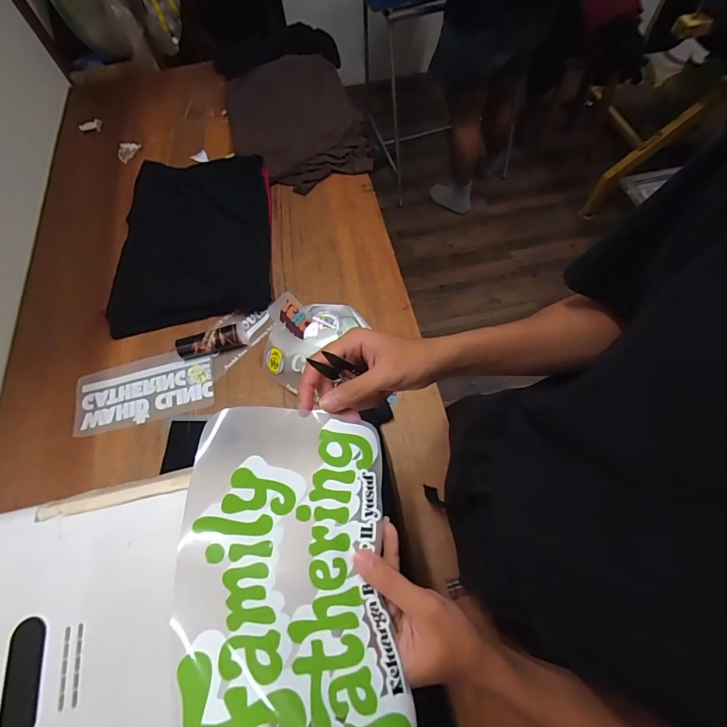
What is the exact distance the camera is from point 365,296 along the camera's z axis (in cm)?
88.4

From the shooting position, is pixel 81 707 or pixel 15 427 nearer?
pixel 81 707

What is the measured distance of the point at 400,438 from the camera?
2.408 feet

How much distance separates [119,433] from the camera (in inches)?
30.30

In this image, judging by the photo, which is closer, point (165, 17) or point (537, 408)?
point (537, 408)

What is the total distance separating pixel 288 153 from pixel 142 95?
0.61 meters

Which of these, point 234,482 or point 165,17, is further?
point 165,17

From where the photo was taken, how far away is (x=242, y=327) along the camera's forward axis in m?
0.86

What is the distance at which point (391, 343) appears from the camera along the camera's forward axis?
0.35m

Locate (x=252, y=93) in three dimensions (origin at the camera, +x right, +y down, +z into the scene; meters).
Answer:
(-0.330, -0.800, 1.151)

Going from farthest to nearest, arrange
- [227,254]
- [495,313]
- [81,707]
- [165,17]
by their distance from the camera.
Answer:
[495,313] → [165,17] → [227,254] → [81,707]

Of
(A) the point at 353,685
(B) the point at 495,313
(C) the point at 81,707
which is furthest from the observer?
(B) the point at 495,313

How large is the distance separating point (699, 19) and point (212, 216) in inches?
68.78

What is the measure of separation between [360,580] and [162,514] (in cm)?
36.4

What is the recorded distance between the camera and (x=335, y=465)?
0.31 meters

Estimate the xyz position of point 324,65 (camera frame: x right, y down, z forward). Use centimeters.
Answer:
(-12.0, -92.3, 120.4)

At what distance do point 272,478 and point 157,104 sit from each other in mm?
1480

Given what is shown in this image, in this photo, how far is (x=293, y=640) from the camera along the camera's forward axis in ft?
0.80

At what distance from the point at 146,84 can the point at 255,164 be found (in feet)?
2.02

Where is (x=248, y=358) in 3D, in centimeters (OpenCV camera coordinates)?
(-24.4, -1.0, 82.2)

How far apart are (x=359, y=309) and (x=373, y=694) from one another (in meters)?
0.71

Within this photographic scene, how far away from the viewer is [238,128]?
3.791 feet

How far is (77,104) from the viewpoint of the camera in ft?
4.11
